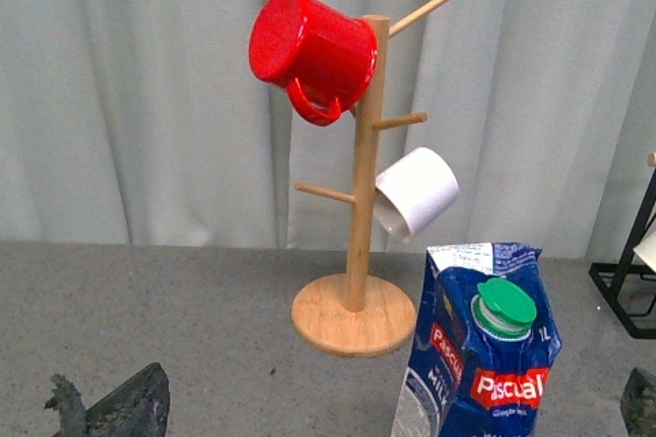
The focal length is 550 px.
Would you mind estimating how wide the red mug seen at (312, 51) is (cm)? 9.3 centimetres.
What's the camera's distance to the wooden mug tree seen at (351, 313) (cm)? 56.2 centimetres.
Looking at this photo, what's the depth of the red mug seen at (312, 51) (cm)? 37.1 centimetres.
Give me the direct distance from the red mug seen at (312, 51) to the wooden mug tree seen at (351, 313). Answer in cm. 27.1 centimetres.
